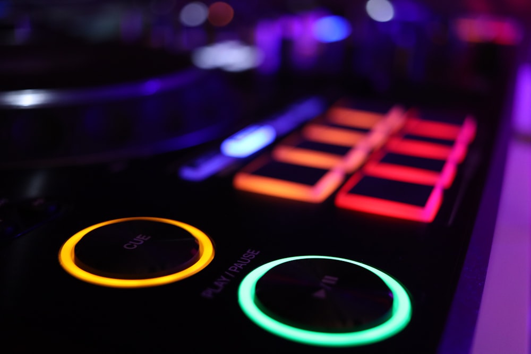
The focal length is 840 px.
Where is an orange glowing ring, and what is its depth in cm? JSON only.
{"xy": [135, 283], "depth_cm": 16.2}
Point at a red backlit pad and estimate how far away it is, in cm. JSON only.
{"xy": [390, 197], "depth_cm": 20.1}
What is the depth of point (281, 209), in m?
0.20
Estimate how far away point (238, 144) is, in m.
0.24
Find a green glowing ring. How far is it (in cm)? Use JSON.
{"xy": [325, 337], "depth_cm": 15.0}
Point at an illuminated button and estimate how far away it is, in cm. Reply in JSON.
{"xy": [324, 300], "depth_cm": 15.7}
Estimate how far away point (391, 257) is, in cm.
17.7
